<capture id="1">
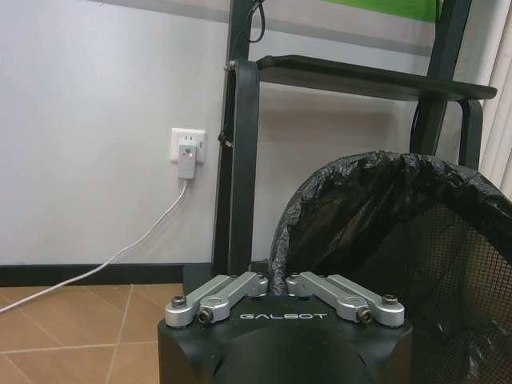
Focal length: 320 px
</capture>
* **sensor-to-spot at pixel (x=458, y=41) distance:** 0.77 m.
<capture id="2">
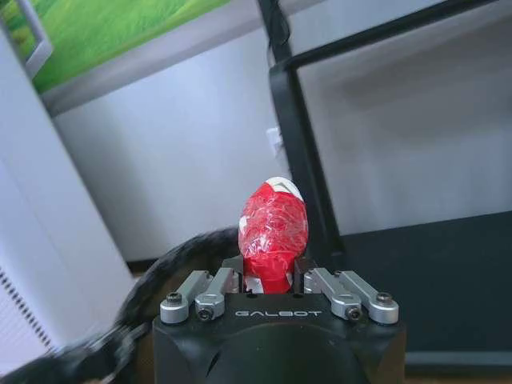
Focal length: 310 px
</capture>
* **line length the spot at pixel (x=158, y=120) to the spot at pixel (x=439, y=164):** 0.83 m.
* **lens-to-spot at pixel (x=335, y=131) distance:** 0.86 m.
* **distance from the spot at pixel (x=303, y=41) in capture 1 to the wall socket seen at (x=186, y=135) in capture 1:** 0.39 m.
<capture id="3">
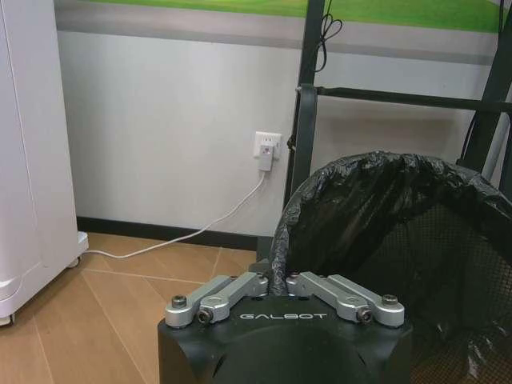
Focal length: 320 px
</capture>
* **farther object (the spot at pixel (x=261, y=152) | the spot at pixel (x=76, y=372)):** The spot at pixel (x=261, y=152).
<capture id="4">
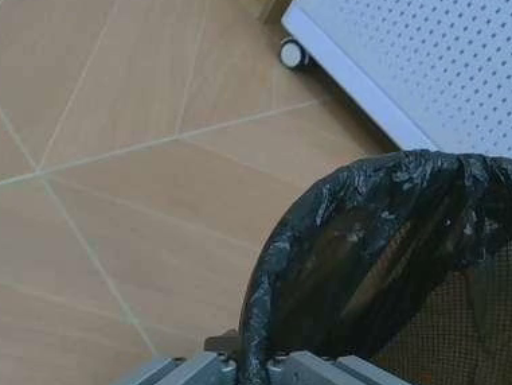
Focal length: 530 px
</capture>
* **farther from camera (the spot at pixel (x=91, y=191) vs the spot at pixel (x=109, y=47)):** The spot at pixel (x=109, y=47).
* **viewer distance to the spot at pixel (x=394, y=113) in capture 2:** 0.79 m.
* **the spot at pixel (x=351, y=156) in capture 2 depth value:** 0.87 m.
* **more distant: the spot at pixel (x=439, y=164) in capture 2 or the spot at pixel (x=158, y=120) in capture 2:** The spot at pixel (x=158, y=120) in capture 2.
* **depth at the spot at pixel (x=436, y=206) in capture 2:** 0.85 m.
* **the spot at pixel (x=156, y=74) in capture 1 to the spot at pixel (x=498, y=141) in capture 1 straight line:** 0.91 m.
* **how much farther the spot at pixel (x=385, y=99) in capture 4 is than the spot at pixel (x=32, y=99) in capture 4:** 0.20 m.
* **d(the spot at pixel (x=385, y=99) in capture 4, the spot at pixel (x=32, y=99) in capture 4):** 0.52 m.
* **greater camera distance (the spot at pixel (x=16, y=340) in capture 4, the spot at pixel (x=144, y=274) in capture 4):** The spot at pixel (x=144, y=274) in capture 4.
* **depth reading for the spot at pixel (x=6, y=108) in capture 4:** 0.61 m.
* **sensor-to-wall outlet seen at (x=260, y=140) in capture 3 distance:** 1.05 m.
